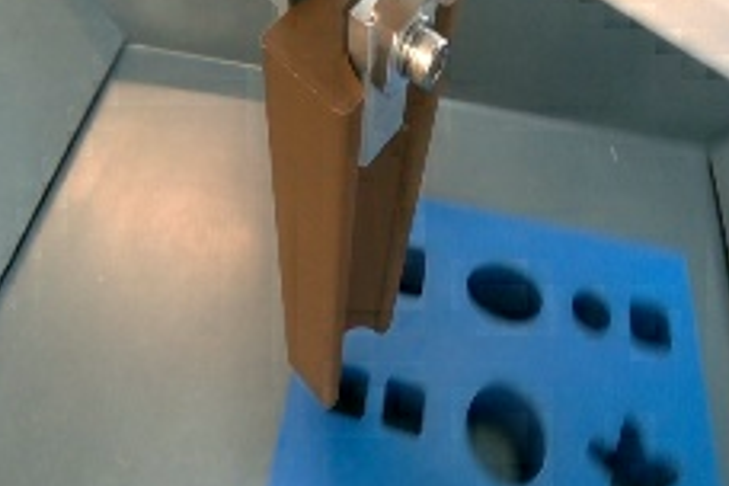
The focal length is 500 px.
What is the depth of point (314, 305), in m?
0.176
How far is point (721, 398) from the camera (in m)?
0.321
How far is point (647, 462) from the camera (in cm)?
26.5
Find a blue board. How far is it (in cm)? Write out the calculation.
Position in the image: (471, 458)
Edges: (286, 409), (705, 409)
Size in the image = 705 − 286 = 419 px
Real size ≈ 23.1 cm
Depth = focal length × real size / size in the image = 500 × 23.1 / 419 = 27.6 cm
